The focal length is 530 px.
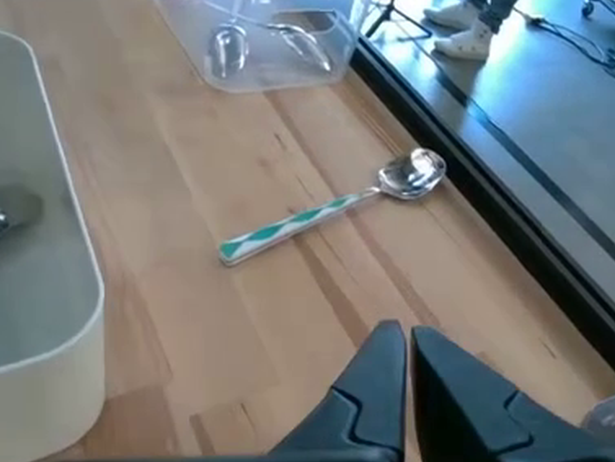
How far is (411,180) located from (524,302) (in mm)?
112

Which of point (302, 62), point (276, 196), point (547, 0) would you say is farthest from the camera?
point (547, 0)

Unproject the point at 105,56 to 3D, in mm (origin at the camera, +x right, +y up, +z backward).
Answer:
(-153, 133, -427)

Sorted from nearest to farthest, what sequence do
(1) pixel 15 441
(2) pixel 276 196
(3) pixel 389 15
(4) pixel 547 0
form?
(1) pixel 15 441, (2) pixel 276 196, (3) pixel 389 15, (4) pixel 547 0

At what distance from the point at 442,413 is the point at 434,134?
1.166ft

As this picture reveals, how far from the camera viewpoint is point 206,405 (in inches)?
9.68

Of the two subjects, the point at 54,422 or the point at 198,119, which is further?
the point at 198,119

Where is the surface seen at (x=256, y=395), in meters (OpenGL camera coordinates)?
(-0.024, -0.078, -0.252)

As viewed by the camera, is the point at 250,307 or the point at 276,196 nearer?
the point at 250,307

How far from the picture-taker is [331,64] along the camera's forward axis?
0.44 m

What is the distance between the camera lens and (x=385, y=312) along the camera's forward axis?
29.8cm

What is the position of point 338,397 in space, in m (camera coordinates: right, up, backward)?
(0.004, -0.022, -0.070)

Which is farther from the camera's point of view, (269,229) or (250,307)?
(269,229)

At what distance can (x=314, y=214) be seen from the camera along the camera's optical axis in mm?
332

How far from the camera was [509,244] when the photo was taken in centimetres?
34.9

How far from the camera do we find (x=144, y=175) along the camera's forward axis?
0.34 meters

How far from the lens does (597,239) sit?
1734mm

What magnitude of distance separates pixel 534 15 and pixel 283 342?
3.30m

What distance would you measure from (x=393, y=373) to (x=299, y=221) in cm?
25.0

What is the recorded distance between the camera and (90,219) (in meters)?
0.31

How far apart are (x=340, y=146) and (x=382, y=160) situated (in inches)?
1.32

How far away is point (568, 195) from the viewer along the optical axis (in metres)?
1.88

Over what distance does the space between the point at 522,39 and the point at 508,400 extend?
311.0cm
